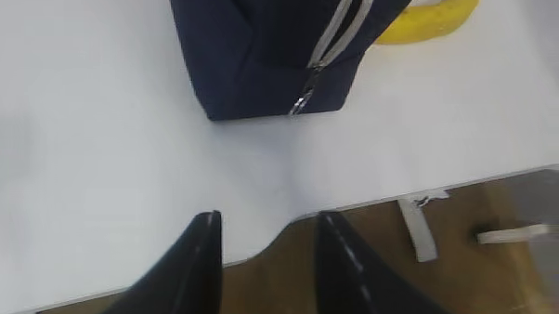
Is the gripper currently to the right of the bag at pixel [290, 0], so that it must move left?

no

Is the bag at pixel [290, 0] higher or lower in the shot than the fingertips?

In the shot, the bag at pixel [290, 0] appears higher than the fingertips.

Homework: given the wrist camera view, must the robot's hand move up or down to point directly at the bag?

Up, toward the bag.

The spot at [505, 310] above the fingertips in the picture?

No.

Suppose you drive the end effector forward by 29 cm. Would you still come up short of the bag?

no

